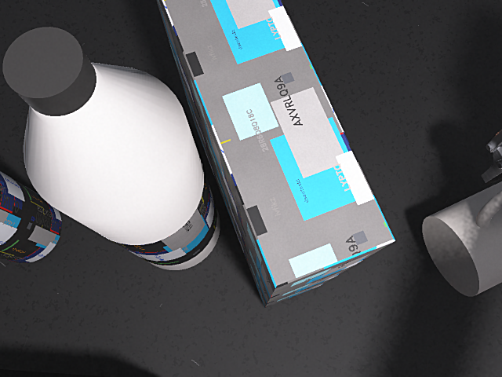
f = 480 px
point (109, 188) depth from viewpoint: 9 inches
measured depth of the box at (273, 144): 9 inches
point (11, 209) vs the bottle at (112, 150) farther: point (11, 209)
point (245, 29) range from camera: 9 inches
